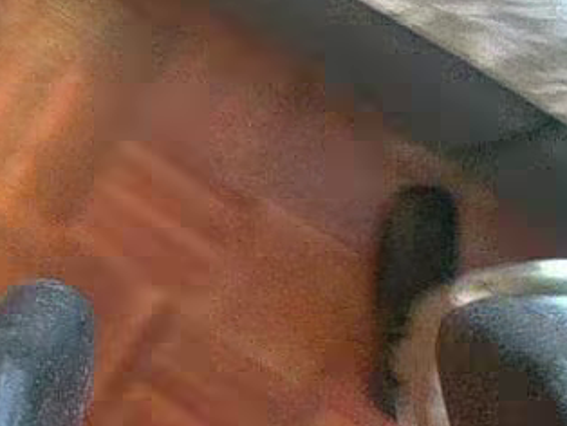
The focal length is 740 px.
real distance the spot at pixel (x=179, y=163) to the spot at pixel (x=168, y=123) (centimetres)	3.6
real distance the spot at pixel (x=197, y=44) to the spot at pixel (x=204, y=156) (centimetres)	9.6
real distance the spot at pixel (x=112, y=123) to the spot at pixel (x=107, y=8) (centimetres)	9.9
